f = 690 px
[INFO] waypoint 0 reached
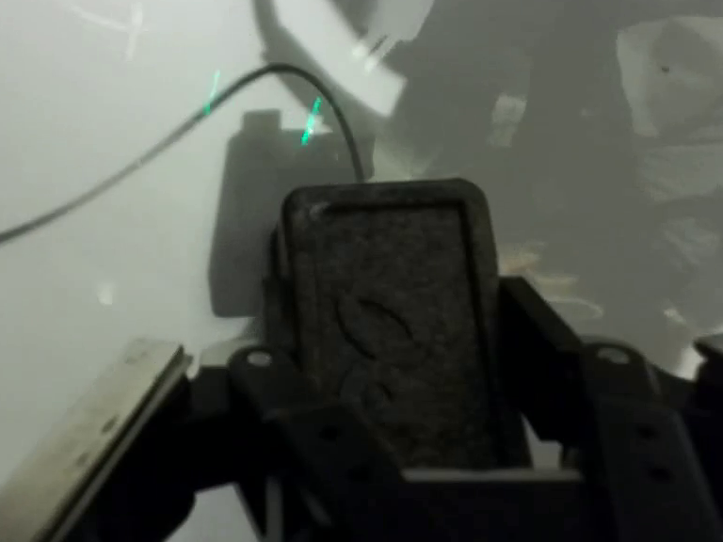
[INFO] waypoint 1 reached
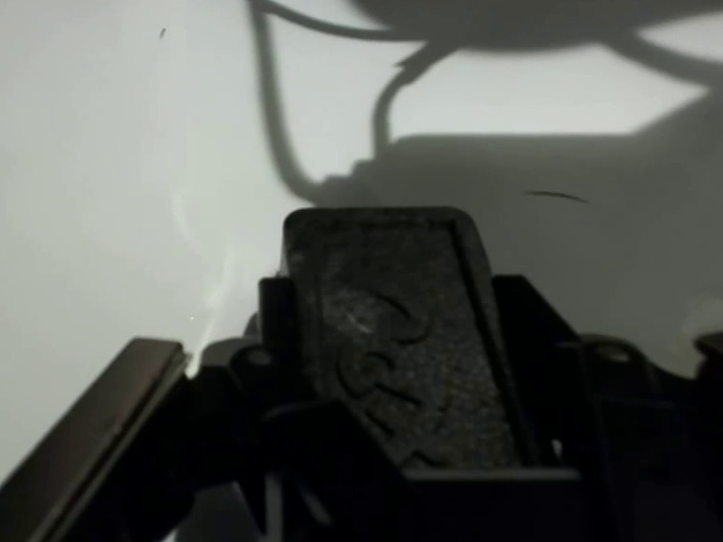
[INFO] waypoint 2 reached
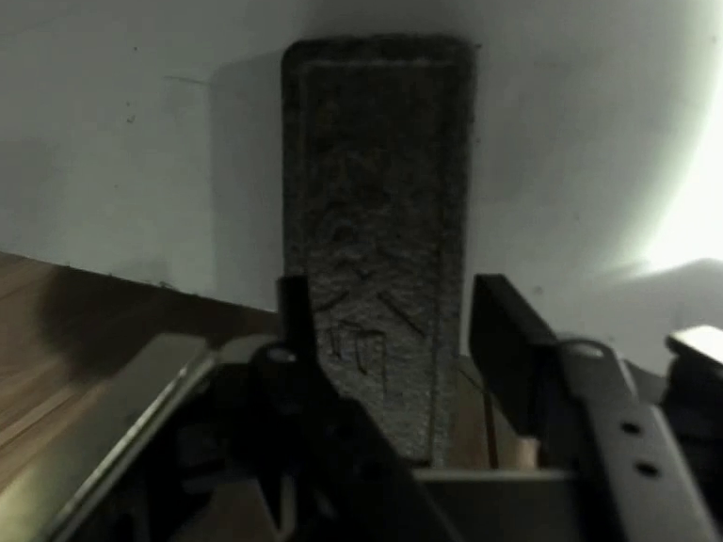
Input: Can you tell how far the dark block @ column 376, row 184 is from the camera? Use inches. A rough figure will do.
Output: 7 inches
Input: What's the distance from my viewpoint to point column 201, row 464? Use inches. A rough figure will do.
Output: 5 inches
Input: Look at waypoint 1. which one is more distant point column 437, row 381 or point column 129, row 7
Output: Point column 129, row 7
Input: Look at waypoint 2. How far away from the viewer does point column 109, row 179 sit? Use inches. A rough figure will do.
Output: 9 inches
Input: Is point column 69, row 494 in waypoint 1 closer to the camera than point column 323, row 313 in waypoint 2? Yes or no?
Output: Yes
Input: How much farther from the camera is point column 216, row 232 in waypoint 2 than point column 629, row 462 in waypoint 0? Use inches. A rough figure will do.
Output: 5 inches
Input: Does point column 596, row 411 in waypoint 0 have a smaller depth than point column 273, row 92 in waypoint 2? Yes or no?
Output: Yes
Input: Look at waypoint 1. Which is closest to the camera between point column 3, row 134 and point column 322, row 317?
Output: Point column 322, row 317
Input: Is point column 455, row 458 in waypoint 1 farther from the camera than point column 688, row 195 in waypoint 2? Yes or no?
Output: No
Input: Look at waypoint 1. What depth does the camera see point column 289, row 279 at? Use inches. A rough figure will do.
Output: 6 inches
